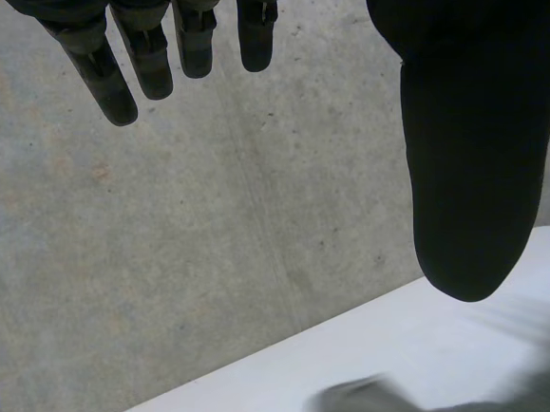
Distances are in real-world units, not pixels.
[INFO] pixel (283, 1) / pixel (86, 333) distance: 28 inches
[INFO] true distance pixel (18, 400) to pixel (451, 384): 26 inches
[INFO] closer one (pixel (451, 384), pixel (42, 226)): pixel (451, 384)
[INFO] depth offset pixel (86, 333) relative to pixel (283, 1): -4 inches
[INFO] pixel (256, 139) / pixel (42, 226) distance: 16 inches
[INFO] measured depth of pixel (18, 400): 24 inches
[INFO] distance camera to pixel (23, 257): 24 inches
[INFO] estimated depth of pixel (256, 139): 28 inches
